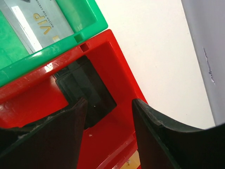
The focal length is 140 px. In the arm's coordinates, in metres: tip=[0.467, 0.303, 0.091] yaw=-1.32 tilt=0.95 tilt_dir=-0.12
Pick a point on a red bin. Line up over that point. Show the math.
Red bin: pixel (123, 74)
Spot straight below the gripper: (90, 95)
Gap right in the picture ≈ 0.014 m
Gap up in the picture ≈ 0.029 m
Picture right, in the arm's axes = (cos(yaw), sin(yaw)) = (cos(-1.32), sin(-1.32)) = (0.248, -0.969)
Picture up, in the arm's axes = (-sin(yaw), cos(yaw)) = (0.969, 0.248)
Move = gap right × picture right + gap up × picture up = 0.014 × (0.248, -0.969) + 0.029 × (0.969, 0.248) = (0.032, -0.006) m
Goal = tip + move = (0.467, 0.303) + (0.032, -0.006) = (0.499, 0.297) m
Distance to move = √(0.032² + (-0.006)²) = 0.033 m
Lined up before the move (within 0.02 m)? 0.033 ≥ 0.02, so no
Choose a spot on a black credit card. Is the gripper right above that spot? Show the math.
Black credit card: pixel (87, 92)
Spot straight below the gripper: (90, 95)
Gap right in the picture ≈ -0.004 m
Gap up in the picture ≈ 0.004 m
Picture right, in the arm's axes = (cos(yaw), sin(yaw)) = (cos(-1.32), sin(-1.32)) = (0.248, -0.969)
Picture up, in the arm's axes = (-sin(yaw), cos(yaw)) = (0.969, 0.248)
Move = gap right × picture right + gap up × picture up = -0.004 × (0.248, -0.969) + 0.004 × (0.969, 0.248) = (0.003, 0.005) m
Goal = tip + move = (0.467, 0.303) + (0.003, 0.005) = (0.470, 0.308) m
Distance to move = √(0.003² + 0.005²) = 0.006 m
Lined up (within 0.02 m)? 0.006 < 0.02, so yes
